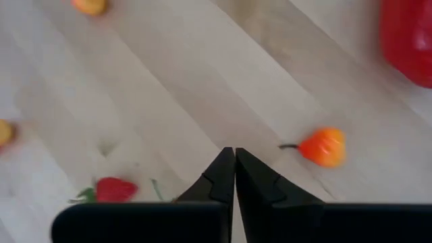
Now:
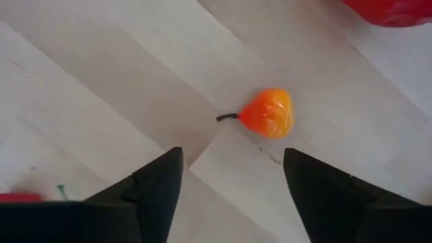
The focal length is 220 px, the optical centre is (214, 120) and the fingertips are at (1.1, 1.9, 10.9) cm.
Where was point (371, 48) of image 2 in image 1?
[421, 105]
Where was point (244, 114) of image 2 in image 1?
[303, 145]
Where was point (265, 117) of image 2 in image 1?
[322, 149]
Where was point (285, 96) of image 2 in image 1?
[340, 134]
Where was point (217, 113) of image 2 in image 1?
[280, 142]
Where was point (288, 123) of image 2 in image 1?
[341, 156]
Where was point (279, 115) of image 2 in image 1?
[334, 148]
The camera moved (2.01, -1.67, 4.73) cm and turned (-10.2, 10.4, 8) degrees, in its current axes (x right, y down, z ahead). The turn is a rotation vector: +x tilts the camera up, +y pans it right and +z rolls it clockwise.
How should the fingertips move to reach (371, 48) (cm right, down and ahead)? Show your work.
In image 1: (421, 105)
Lens distortion: small
With the camera's turn undone = (421, 105) rotated by (10.2, -10.4, -8) degrees = (356, 46)
Parallax in x = 356 − 371 = -15 px
Pixels from centre = 356 − 214 = 142 px
Depth = (focal length × move right − pixels from centre × move ahead) ÷ parallax = (220 × 2.01 − 142 × 4.73) ÷ (-15) = (442.2 − 671.66) ÷ (-15) = -229.46 ÷ (-15) = 15.3 cm
Right of the camera ≈ 11.1 cm
Down from the camera ≈ -5.0 cm
Offset = (right, down, depth) − fingertips = (11.1, -5.0, 15.3) − (1.1, 1.9, 10.9) = (10.0, -6.9, 4.4) cm
Between the fingers? no
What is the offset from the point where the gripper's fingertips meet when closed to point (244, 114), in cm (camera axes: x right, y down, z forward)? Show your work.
In image 1: (303, 145)
Lens distortion: small
With the camera's turn undone = (303, 145) rotated by (10.2, -10.4, -8) degrees = (259, 96)
Parallax in y = 96 − 114 = -18 px
Pixels from centre = 96 − 120 = -24 px
Depth = (focal length × move down − pixels from centre × move ahead) ÷ parallax = (220 × (-1.67) − (-24) × 4.73) ÷ (-18) = (-367.4 − (-113.52)) ÷ (-18) = -253.88 ÷ (-18) = 14.1 cm
Right of the camera = (x − centre x) × depth ÷ focal length = (244 − 214) × 14.1 ÷ 220 = 1.9 cm
Down from the camera = (y − centre y) × depth ÷ focal length = (114 − 120) × 14.1 ÷ 220 = -0.4 cm
Offset = (right, down, depth) − fingertips = (1.9, -0.4, 14.1) − (1.1, 1.9, 10.9) = (0.8, -2.3, 3.2) cm
Between the fingers? no
